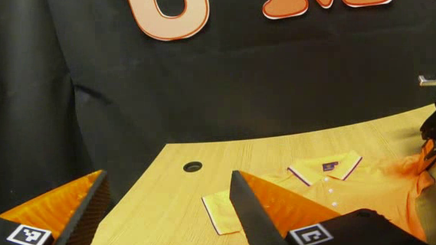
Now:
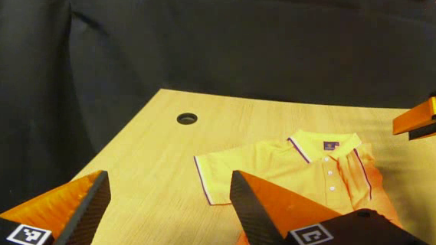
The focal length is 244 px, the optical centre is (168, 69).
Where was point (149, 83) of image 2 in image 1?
[155, 140]
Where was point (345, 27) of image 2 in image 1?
[321, 55]
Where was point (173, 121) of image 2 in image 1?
[180, 170]
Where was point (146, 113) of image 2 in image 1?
[156, 167]
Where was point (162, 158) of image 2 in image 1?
[174, 204]
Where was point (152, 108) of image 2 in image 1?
[161, 161]
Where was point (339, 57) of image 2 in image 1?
[323, 84]
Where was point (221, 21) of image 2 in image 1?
[207, 75]
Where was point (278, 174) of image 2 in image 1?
hidden
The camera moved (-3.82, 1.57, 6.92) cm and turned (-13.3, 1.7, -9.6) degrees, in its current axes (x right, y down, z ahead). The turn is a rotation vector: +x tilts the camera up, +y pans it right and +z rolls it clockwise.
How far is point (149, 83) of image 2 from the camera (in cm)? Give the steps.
In image 1: (155, 140)
Lens distortion: too large to triangulate
Depth by eye ≈ 79.4 cm
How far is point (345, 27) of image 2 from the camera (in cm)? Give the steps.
In image 1: (321, 55)
Lens distortion: too large to triangulate
Depth by eye ≈ 49.6 cm
